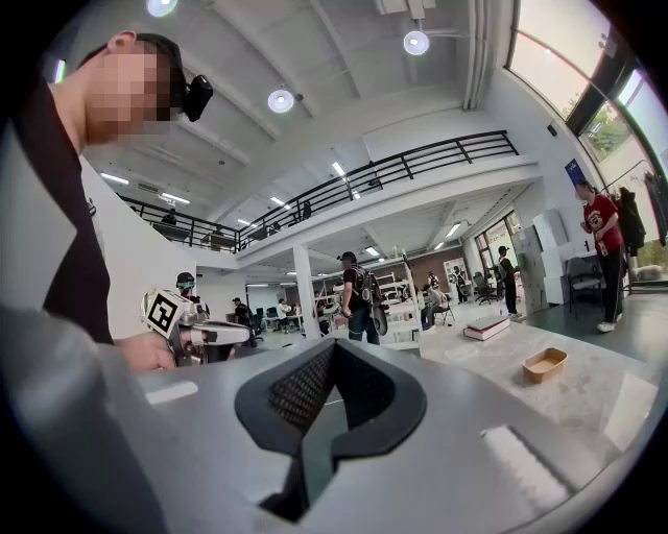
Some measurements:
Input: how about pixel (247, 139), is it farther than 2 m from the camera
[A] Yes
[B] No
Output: A
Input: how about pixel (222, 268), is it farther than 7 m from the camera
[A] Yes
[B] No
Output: B
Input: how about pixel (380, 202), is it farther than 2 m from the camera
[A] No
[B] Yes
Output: B
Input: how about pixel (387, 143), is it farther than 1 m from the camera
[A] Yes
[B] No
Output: A
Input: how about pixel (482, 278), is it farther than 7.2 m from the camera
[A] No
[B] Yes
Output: A
